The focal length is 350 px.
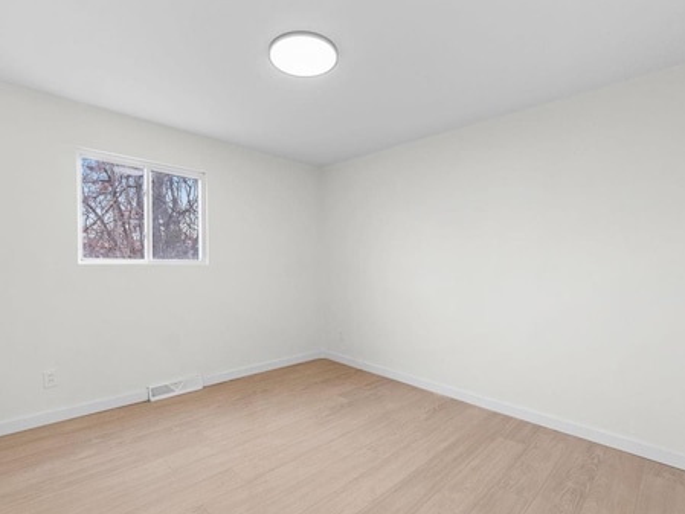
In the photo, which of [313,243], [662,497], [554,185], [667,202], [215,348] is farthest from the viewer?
[313,243]

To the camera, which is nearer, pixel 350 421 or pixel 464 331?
pixel 350 421

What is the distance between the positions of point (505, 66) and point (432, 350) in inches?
93.7

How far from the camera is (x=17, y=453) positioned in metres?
1.97

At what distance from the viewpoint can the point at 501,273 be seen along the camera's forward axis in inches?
119

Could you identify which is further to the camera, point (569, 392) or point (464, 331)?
point (464, 331)

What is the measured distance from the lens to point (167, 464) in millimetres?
1976

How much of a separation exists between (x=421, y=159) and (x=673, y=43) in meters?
1.79

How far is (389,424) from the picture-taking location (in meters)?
2.62

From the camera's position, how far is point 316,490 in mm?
1799

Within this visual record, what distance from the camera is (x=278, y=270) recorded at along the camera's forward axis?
161 inches

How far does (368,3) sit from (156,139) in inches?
89.4

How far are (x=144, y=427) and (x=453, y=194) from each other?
3259 mm

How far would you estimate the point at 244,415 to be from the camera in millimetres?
2706

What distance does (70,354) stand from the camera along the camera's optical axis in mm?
2516

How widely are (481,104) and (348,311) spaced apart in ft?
8.30

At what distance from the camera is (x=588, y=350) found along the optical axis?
258cm

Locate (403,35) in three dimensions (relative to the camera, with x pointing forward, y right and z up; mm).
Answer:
(2021, 317, 1196)

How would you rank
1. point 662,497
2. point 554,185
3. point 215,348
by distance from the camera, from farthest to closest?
1. point 215,348
2. point 554,185
3. point 662,497

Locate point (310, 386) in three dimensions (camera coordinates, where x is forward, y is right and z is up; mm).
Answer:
(3428, -347, -1345)

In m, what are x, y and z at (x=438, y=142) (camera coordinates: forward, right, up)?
(3.48, 0.89, 1.07)

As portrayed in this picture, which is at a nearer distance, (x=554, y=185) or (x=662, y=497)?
(x=662, y=497)

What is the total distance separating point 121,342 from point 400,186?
306 centimetres
